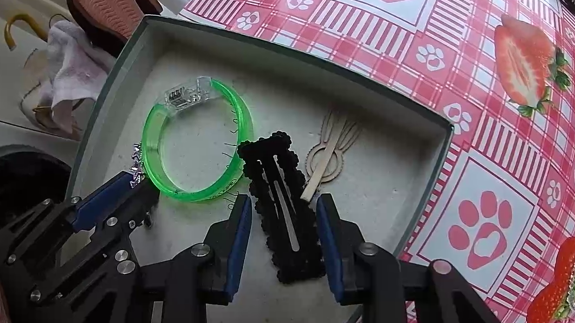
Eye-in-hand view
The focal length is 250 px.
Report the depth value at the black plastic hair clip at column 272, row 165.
about 0.128 metres
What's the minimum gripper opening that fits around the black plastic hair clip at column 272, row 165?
about 0.025 metres
